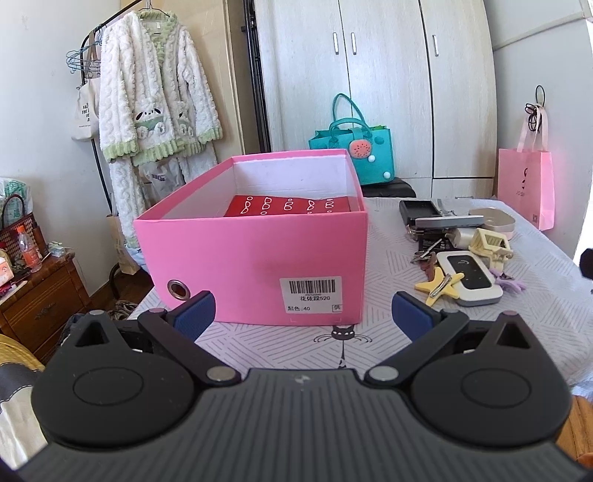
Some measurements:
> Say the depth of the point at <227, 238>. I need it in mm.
Roughly 211 millimetres
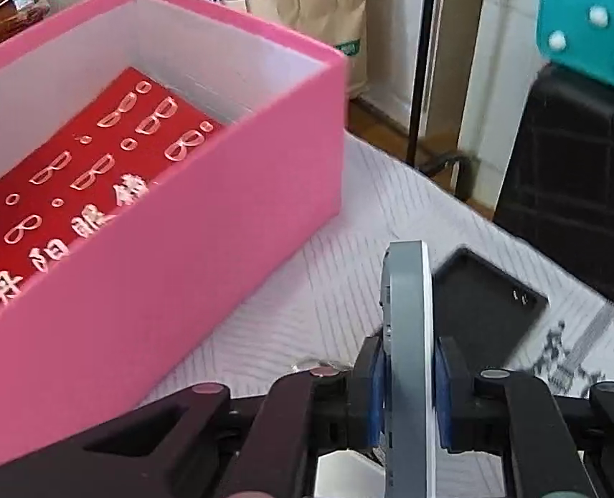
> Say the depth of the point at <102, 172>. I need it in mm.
Roughly 340 millimetres
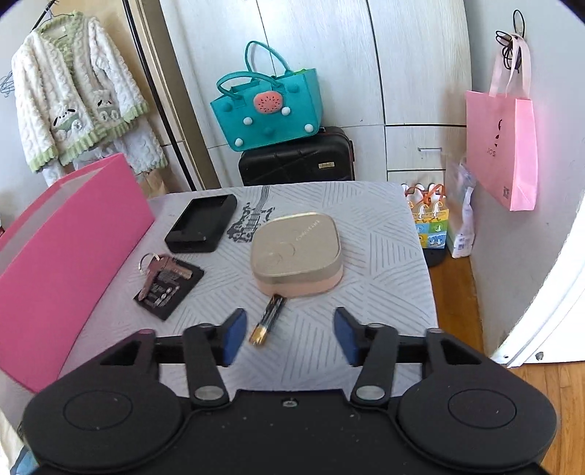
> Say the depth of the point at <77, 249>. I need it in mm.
Roughly 224 millimetres
